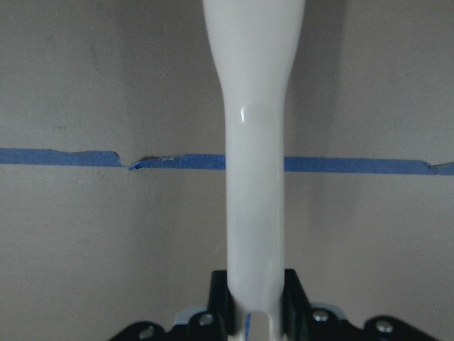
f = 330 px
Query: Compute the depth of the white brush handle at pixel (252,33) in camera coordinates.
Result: 12.5cm
